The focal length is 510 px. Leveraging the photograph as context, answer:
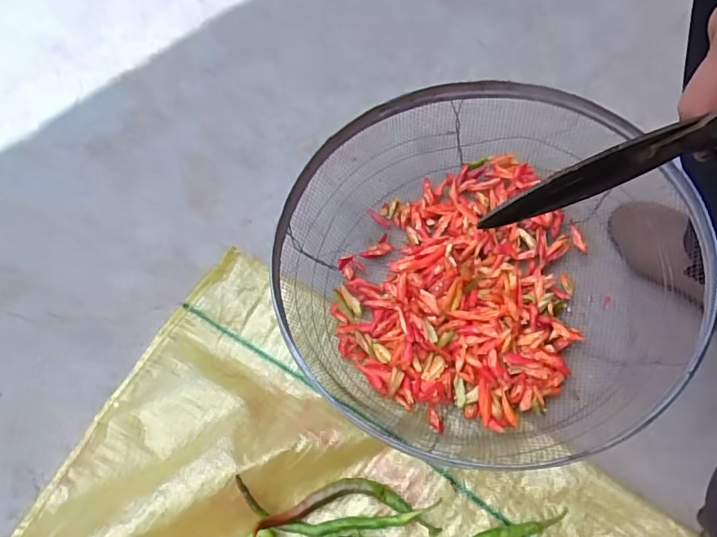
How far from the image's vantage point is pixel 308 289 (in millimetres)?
643

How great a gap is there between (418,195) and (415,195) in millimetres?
14

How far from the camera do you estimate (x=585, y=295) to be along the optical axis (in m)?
0.595

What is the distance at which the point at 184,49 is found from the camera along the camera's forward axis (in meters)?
0.881

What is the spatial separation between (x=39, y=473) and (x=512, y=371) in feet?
1.785

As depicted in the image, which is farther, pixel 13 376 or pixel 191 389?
pixel 13 376

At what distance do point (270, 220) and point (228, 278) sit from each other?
106mm

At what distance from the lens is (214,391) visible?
58.5cm

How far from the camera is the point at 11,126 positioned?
902 mm

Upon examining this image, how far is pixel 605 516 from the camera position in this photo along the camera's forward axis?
0.492m

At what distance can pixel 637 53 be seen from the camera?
775mm

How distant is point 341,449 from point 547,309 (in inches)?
11.05

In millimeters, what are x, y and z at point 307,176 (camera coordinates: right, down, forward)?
(-59, -106, 603)

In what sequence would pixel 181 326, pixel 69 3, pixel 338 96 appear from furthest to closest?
pixel 69 3 → pixel 338 96 → pixel 181 326

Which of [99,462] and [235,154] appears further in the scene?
[235,154]

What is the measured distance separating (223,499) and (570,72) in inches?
29.07

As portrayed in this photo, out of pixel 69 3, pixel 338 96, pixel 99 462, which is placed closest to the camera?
pixel 99 462

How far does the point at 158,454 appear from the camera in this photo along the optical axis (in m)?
0.566

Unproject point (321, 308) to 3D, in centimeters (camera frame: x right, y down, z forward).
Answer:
(-4.4, 4.9, 63.4)

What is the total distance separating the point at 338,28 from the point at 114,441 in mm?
692

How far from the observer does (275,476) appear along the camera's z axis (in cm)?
53.6

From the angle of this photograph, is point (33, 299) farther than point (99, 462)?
Yes

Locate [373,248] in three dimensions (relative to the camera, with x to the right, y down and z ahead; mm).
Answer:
(19, -26, 652)
